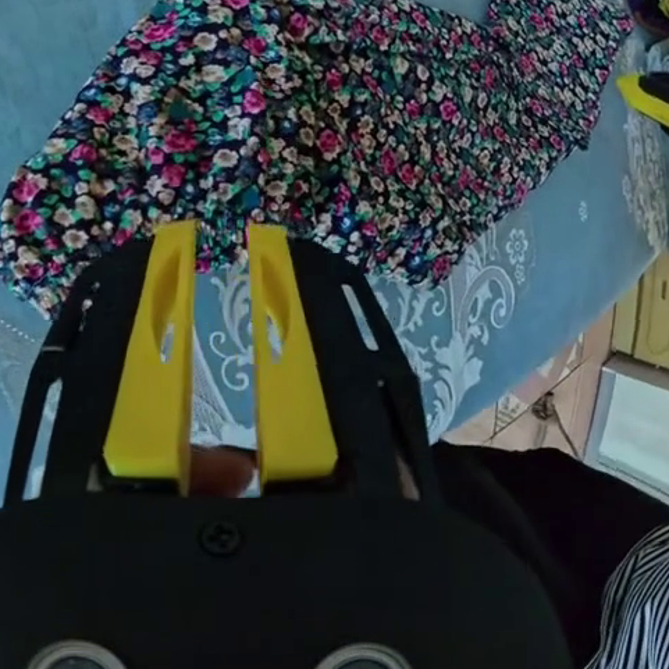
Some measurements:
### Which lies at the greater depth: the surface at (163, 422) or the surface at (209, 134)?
surface at (209, 134)

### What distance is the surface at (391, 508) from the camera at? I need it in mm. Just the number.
62

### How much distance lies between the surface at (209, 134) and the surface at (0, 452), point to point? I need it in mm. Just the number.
257

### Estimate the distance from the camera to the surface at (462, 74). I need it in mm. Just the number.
284

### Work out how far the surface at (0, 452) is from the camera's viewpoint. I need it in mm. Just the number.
200

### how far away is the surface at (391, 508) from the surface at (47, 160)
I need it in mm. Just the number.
207

